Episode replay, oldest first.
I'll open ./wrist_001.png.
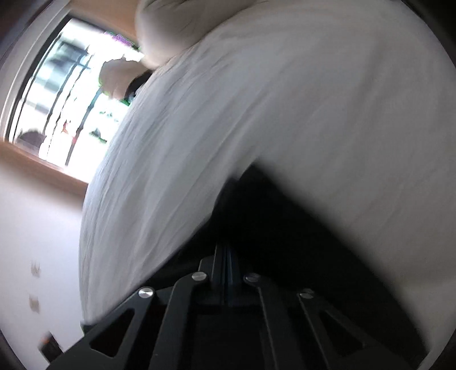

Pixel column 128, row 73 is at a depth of 1.26 m.
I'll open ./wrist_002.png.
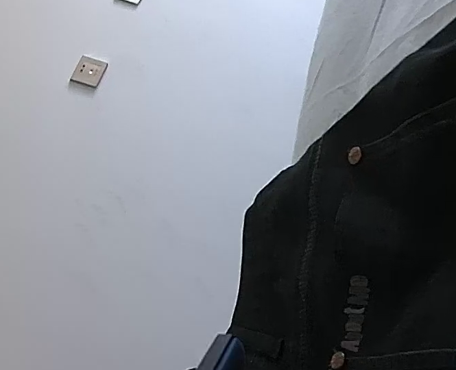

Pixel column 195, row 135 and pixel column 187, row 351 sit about 0.64 m from each other.
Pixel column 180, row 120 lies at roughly 1.30 m from the camera.
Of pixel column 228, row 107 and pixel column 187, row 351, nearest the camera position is pixel column 187, row 351.
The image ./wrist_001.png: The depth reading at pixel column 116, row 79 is 1.24 m.
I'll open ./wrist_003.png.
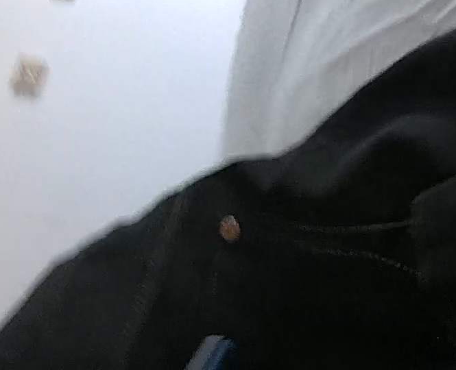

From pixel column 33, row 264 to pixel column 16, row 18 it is 0.74 m.
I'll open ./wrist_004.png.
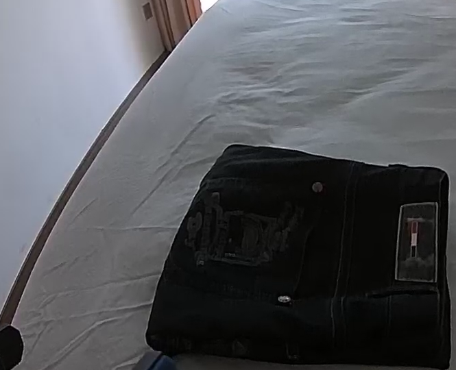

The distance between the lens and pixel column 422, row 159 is 0.46 m.
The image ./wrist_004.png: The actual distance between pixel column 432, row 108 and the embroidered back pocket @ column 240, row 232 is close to 0.34 m.
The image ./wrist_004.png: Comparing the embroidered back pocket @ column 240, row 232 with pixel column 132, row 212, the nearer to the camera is the embroidered back pocket @ column 240, row 232.
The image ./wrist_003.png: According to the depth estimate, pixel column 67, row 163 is 1.13 m from the camera.
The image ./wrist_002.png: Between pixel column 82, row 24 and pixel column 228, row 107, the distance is 0.58 m.
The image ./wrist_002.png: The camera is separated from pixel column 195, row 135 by 1.31 m.
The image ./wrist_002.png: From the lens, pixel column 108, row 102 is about 1.24 m away.
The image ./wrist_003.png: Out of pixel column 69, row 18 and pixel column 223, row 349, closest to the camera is pixel column 223, row 349.
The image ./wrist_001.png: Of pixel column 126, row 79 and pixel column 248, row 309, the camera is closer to pixel column 248, row 309.
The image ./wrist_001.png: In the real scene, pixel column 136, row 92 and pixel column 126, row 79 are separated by 0.20 m, point to point.
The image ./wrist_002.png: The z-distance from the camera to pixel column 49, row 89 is 1.19 m.
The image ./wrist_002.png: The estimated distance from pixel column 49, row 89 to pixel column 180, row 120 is 0.43 m.
